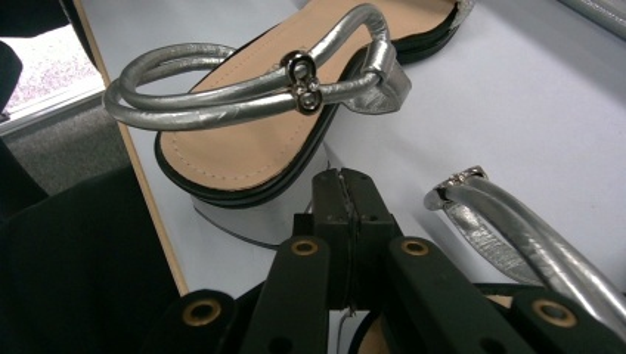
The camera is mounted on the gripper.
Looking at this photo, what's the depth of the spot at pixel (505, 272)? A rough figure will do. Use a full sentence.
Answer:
The distance between the lens and the spot at pixel (505, 272) is 0.11 m.
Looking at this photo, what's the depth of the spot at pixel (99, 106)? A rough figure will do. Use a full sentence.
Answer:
The distance between the lens and the spot at pixel (99, 106) is 1.05 m.
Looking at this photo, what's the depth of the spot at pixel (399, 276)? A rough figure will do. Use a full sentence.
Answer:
The distance between the lens and the spot at pixel (399, 276) is 0.06 m.
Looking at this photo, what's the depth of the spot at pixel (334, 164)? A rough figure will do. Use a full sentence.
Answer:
The distance between the lens and the spot at pixel (334, 164) is 0.16 m.
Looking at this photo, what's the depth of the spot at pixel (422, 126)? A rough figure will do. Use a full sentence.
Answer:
The distance between the lens and the spot at pixel (422, 126) is 0.17 m.
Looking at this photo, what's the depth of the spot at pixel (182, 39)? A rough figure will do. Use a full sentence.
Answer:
The distance between the lens and the spot at pixel (182, 39) is 0.21 m.
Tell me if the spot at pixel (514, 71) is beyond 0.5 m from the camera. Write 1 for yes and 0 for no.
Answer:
0
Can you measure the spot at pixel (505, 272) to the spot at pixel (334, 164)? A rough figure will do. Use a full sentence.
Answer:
The real-world distance between the spot at pixel (505, 272) and the spot at pixel (334, 164) is approximately 0.09 m.
